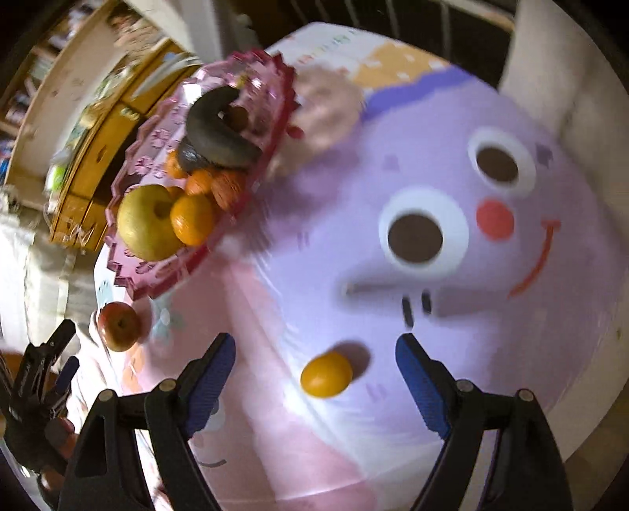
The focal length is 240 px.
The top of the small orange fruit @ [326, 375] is 2.7 cm above the table.
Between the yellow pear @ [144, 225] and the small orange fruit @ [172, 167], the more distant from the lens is the small orange fruit.
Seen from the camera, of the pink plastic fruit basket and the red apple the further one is the red apple.
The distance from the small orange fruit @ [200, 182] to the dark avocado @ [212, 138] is 4.0 cm.
